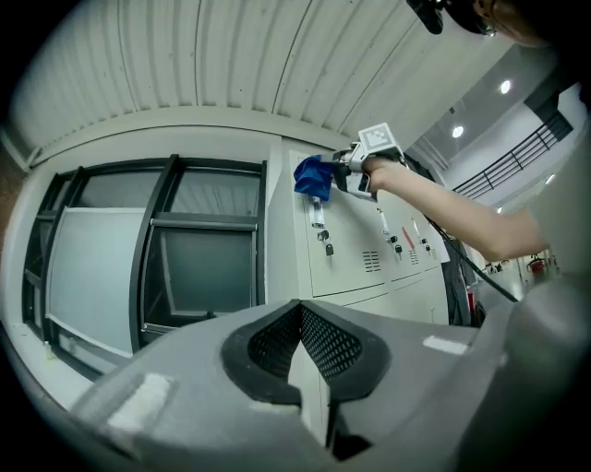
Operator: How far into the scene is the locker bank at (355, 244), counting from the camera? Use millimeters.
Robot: Approx. 377 millimeters.
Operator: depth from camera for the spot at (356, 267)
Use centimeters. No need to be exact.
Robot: Approx. 35 centimeters.
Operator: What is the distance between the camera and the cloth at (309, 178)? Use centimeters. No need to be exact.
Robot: Approx. 32 centimeters.
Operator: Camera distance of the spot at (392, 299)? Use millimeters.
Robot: Approx. 361 millimeters.
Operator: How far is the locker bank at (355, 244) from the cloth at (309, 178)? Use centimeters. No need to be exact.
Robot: Approx. 22 centimeters.
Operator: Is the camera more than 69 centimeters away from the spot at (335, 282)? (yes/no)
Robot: No.
